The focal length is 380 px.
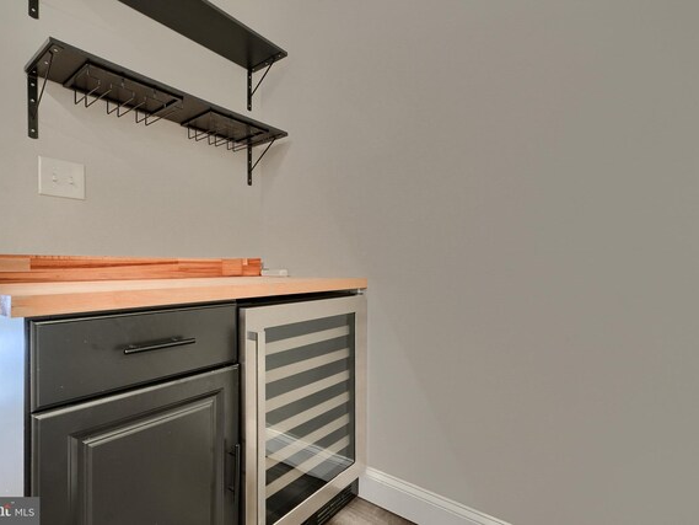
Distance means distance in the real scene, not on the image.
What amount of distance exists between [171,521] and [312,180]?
1246 millimetres

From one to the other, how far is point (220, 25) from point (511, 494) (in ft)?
6.24

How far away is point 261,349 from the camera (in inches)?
40.4

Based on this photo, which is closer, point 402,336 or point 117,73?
point 117,73

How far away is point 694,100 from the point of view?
89 centimetres

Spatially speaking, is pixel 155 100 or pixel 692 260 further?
pixel 155 100

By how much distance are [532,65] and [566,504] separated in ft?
4.07

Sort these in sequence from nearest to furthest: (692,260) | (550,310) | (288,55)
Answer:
(692,260), (550,310), (288,55)

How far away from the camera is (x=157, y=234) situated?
1.45m

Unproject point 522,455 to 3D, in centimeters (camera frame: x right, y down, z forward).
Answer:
(51, 56, 112)

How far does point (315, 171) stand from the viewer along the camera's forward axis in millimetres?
1629

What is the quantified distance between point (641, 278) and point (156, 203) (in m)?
1.57

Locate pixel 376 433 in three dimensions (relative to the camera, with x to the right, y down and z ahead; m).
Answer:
(0.10, 0.64, 1.42)

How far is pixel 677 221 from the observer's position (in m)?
0.91

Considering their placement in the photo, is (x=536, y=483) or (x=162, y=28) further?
(x=162, y=28)

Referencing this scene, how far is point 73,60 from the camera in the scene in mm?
1052

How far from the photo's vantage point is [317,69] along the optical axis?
64.1 inches

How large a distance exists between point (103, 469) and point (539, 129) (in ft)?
4.38

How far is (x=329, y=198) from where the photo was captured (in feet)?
5.16

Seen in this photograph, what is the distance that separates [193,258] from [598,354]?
56.3 inches

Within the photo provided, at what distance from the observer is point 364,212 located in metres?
1.47

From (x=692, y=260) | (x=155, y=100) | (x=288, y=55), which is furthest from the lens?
(x=288, y=55)

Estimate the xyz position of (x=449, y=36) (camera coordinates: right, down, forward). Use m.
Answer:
(0.33, -0.75, 1.27)
